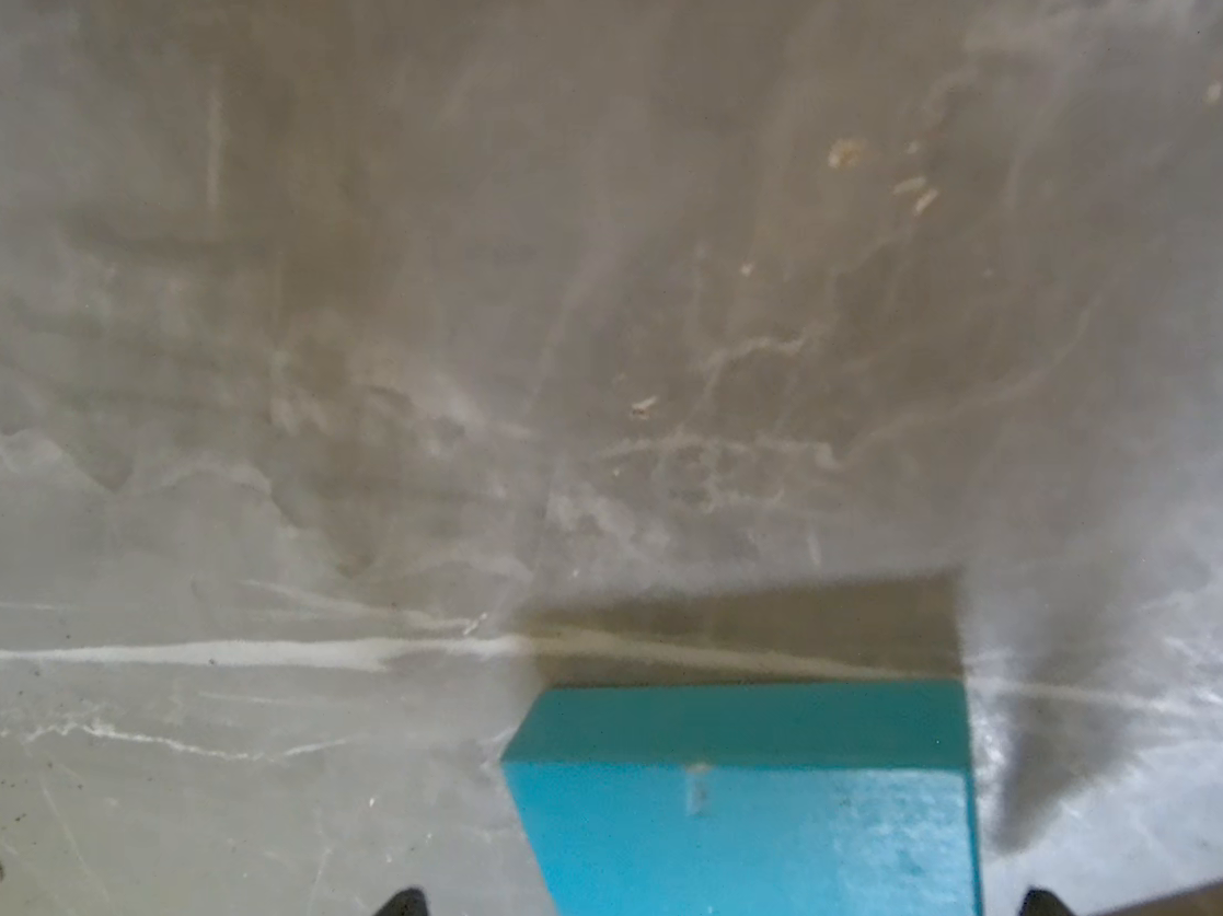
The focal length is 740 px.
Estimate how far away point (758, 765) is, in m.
0.09
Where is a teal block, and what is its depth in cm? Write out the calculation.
Location: (718, 811)
Edges: (525, 827), (975, 817)
Span in the image = √((975 - 525)² + (827 - 817)²) = 450 px
True span ≈ 6.0 cm
Depth = focal length · true span / span in the image = 740 · 6.0 / 450 = 9.9 cm
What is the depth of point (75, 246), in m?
0.10
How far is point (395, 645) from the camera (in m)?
0.12
